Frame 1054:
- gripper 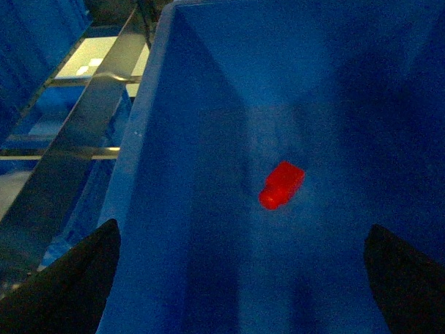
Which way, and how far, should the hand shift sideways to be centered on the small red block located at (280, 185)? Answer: Right 6.8 centimetres.
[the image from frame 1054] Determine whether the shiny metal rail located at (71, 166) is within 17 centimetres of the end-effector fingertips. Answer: No.
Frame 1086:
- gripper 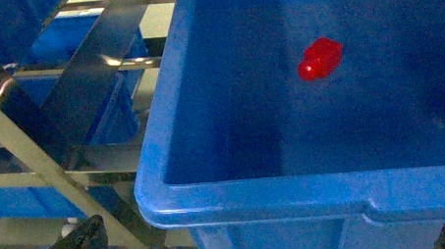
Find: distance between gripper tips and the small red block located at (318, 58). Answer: 42.4 centimetres.
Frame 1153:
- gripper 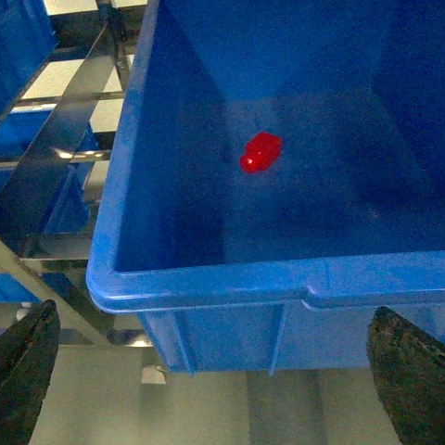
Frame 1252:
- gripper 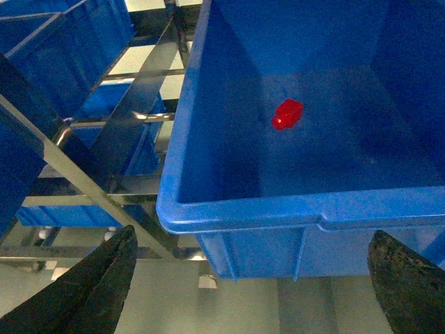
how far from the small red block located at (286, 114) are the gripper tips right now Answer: 42.3 centimetres.
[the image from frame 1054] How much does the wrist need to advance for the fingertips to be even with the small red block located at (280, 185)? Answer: 21.0 centimetres.
